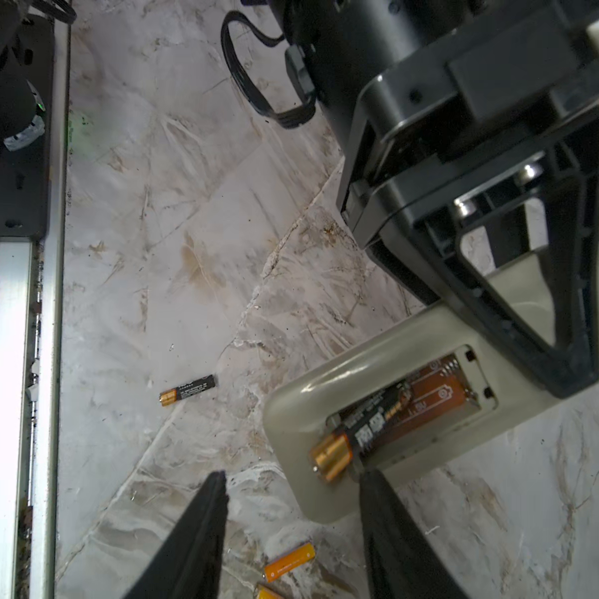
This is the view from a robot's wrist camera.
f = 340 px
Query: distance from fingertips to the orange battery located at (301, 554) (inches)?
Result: 9.0 inches.
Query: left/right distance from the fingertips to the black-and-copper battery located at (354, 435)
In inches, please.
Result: Right: 0.9 inches.
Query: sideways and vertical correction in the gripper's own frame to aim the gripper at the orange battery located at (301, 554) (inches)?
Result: Right: 0.3 inches; down: 8.2 inches.
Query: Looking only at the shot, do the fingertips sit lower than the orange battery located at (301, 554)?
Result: No.
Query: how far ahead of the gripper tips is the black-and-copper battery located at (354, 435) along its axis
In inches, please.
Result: 0.9 inches.
